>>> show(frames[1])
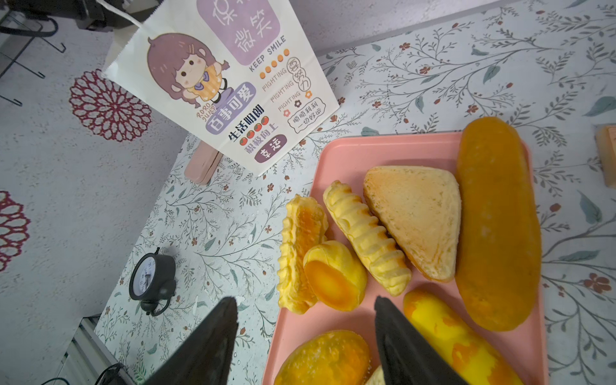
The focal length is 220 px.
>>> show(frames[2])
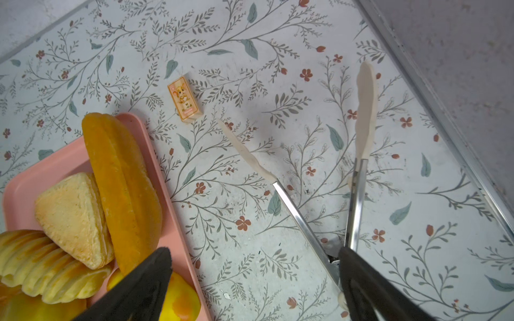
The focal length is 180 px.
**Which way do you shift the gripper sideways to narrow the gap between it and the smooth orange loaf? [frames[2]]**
left

